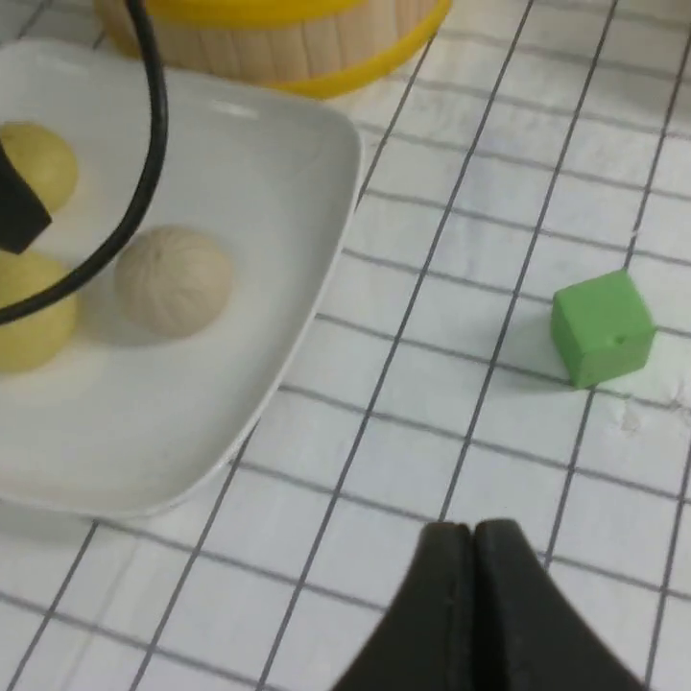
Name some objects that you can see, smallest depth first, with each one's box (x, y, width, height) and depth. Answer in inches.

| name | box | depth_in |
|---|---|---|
| green cube | [551, 271, 104, 117] | 14.8 |
| beige round object | [114, 226, 119, 112] | 15.0 |

